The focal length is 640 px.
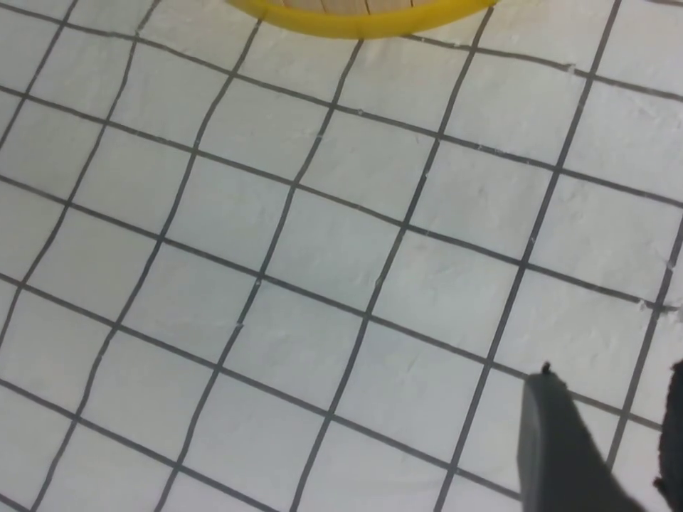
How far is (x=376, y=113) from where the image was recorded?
27.5cm

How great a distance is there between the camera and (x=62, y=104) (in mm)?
310

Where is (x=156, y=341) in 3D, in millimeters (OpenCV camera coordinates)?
(-76, 35, 268)

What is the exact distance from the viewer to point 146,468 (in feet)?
0.836

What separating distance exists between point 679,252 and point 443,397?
0.332 feet

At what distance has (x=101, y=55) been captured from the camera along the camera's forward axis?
1.028 feet

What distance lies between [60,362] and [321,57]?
17.2cm

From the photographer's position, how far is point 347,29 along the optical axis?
283 mm

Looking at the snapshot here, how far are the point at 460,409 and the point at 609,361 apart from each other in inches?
2.19

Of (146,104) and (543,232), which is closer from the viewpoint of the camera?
(543,232)

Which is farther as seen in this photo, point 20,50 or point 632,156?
point 20,50

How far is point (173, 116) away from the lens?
29.6 centimetres

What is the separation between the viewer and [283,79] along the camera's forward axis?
0.290 meters

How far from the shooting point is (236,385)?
0.256 m

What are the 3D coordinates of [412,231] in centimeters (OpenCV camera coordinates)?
(2.8, -1.0, 25.7)

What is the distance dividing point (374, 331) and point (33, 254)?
15.8cm

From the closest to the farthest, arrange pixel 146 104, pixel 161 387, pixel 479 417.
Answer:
1. pixel 479 417
2. pixel 161 387
3. pixel 146 104

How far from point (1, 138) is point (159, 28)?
9.1 cm

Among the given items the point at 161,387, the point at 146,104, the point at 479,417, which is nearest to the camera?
the point at 479,417

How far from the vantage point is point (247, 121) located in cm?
28.7

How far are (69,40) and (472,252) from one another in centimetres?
22.0

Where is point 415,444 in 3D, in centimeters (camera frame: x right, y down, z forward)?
(2.7, 6.9, 23.5)

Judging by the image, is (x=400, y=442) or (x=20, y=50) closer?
(x=400, y=442)
